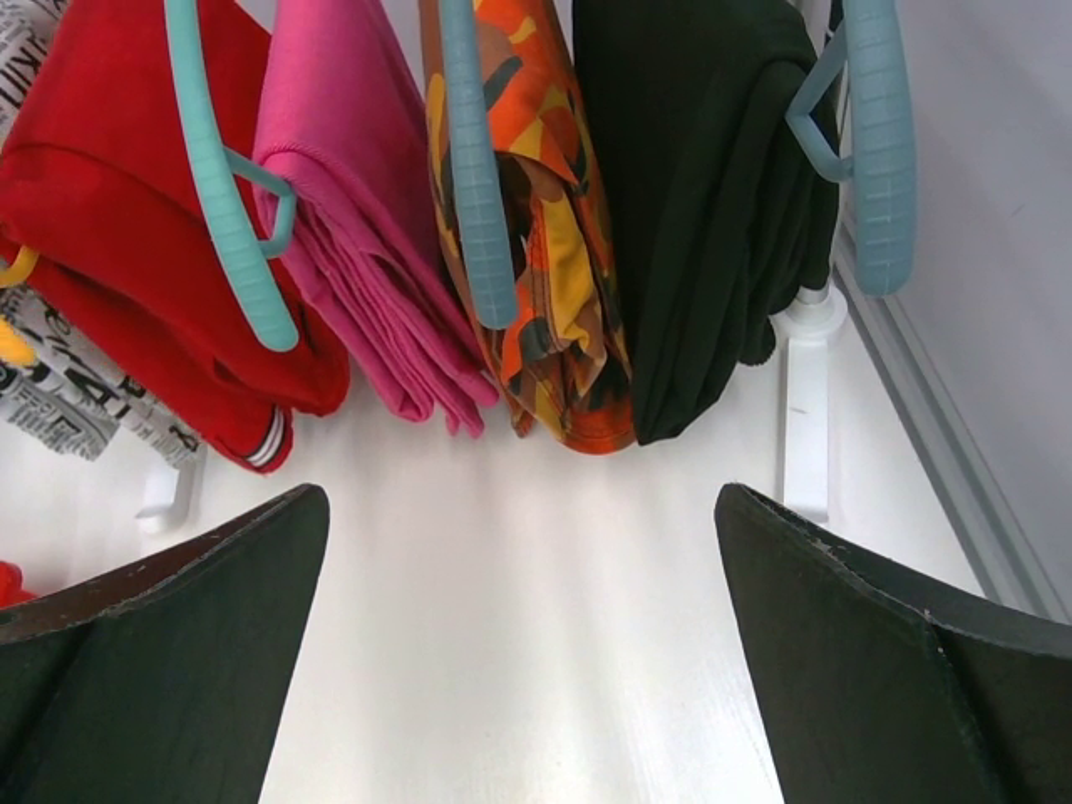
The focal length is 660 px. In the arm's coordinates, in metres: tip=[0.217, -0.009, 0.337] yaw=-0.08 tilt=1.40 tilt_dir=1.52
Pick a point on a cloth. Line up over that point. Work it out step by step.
Cloth: at (340, 126)
Going straight down, the gripper lands at: (617, 687)
Offset right in the picture: about -0.089 m
Offset up in the picture: about 0.196 m
Picture right, in the arm's axes = (cos(yaw), sin(yaw)) = (cos(-0.08), sin(-0.08)) = (0.997, -0.080)
Picture up, in the arm's axes = (-sin(yaw), cos(yaw)) = (0.080, 0.997)
Move = offset right * picture right + offset up * picture up = -0.089 * (0.997, -0.080) + 0.196 * (0.080, 0.997) = (-0.073, 0.203) m
New position = tip + move = (0.217, -0.009) + (-0.073, 0.203) = (0.144, 0.194) m
Length of the move = sqrt((-0.073)^2 + 0.203^2) = 0.216 m
Lined up before the move (within 0.02 m)? 0.216 >= 0.02, so no
